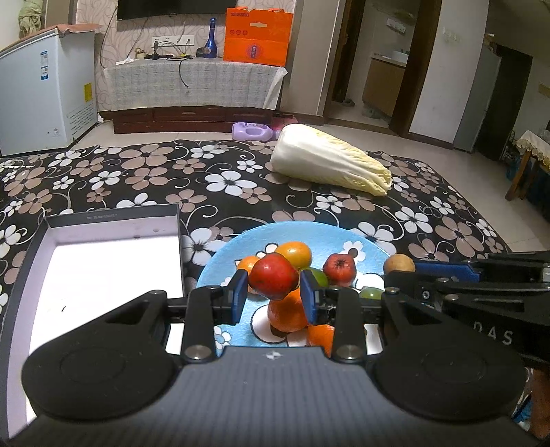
Between the napa cabbage at x=329, y=159 and the surface at x=221, y=165, what's the distance? -> 18.0 cm.
is the red fruit at x=273, y=280 behind the blue plate at x=329, y=237 depth-wise
True or false? -> False.
Range to the surface at x=197, y=312? -> 8.3 cm.
I'd like the distance from the camera to the napa cabbage at x=329, y=159. -> 37.6 cm.
Tell me the distance from the camera to the surface at x=221, y=165. -> 42.3 cm.
checking depth order, the surface at x=395, y=269 or the surface at x=417, y=26 nearer the camera? -> The surface at x=395, y=269.
Is the surface at x=332, y=183 nearer to the point the photo was taken from than the surface at x=236, y=100? True or false? -> True.
